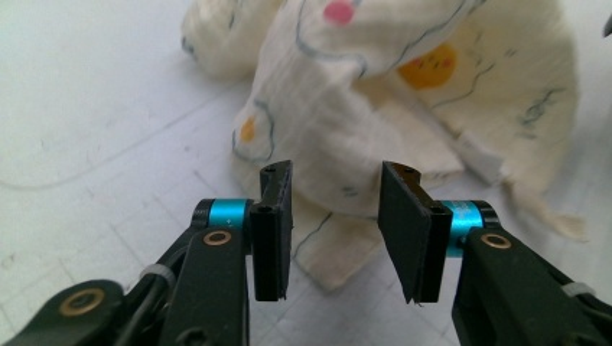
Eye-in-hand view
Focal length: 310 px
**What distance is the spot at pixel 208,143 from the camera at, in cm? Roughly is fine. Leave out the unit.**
15

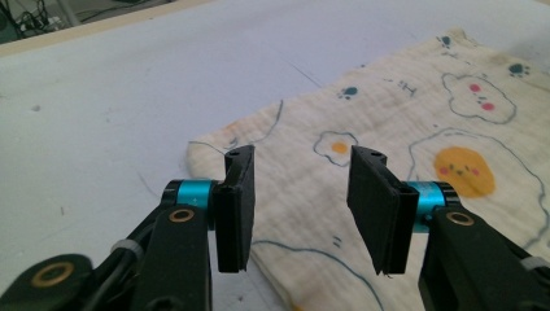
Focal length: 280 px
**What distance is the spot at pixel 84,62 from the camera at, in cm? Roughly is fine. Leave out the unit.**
24

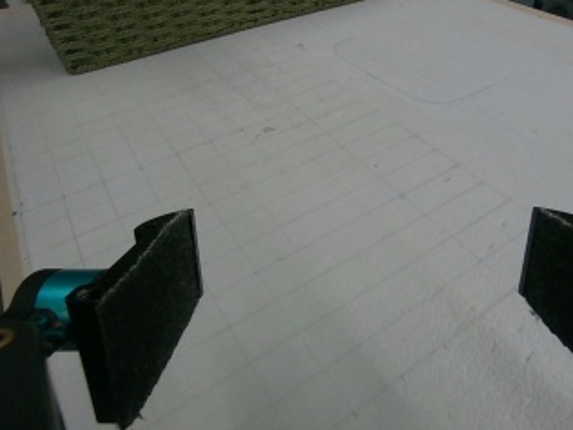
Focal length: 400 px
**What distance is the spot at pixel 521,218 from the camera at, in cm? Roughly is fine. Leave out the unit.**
20

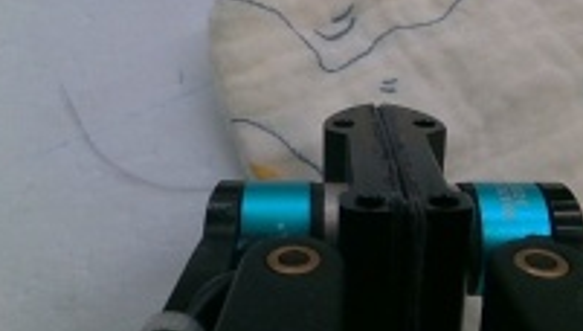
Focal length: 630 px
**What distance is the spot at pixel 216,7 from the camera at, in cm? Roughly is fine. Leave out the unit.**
14

